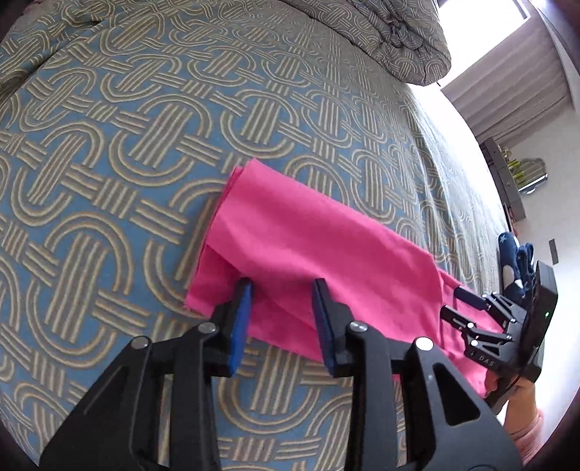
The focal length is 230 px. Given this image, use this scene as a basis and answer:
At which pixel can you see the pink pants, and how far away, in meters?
(310, 254), 0.136 meters

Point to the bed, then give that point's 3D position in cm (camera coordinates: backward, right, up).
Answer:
(145, 126), at (-12.3, -10.3, 7.8)

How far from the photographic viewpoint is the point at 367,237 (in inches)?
6.15

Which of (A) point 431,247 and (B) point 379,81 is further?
(B) point 379,81

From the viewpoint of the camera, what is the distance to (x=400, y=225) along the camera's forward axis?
22.0 cm

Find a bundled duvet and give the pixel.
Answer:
[394, 38]

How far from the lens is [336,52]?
0.315 m

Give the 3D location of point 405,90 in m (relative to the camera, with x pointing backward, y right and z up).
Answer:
(-0.444, 0.308, 0.375)

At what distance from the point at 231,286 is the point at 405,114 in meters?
0.442

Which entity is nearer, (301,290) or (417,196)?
(301,290)

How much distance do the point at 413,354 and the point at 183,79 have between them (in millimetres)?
244

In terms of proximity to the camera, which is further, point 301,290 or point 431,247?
point 431,247

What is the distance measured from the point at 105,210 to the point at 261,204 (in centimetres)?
9.5

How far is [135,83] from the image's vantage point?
0.126 meters

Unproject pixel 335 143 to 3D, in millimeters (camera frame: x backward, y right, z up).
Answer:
(-208, 46, 91)

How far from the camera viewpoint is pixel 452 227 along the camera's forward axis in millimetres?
288

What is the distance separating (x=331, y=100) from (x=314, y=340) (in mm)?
253

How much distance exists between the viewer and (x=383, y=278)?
0.163 m

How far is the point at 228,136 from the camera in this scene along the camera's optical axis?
154 mm

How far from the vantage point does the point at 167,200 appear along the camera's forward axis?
120 mm
